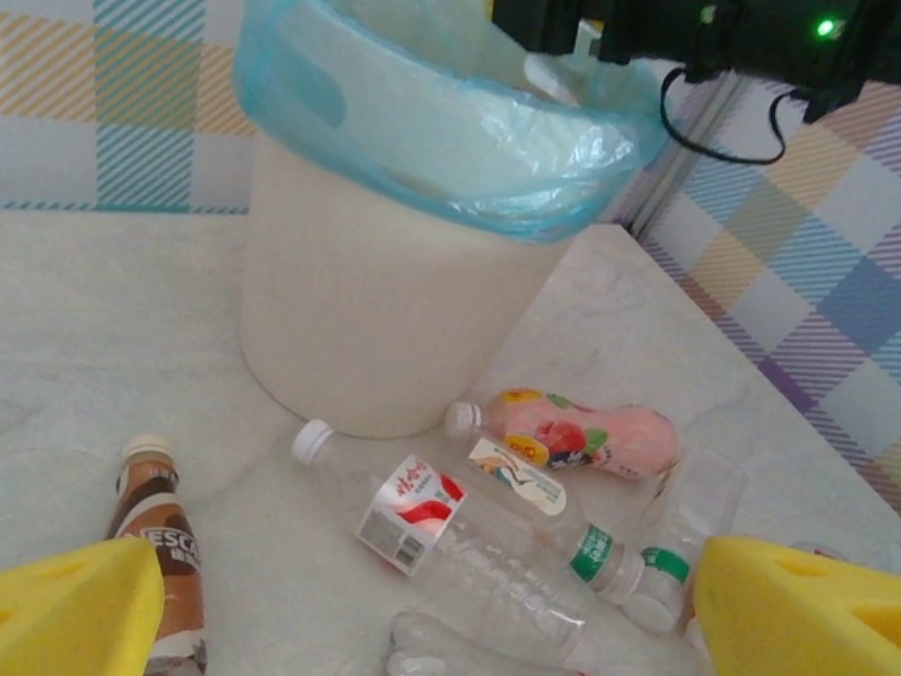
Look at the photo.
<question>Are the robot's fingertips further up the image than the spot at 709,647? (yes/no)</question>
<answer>yes</answer>
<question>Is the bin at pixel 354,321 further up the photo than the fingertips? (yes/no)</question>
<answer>yes</answer>
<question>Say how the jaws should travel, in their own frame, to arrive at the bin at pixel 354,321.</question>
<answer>left by 0.045 metres; down by 0.097 metres; forward by 0.302 metres</answer>
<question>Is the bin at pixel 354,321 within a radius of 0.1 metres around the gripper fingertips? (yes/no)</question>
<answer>no</answer>
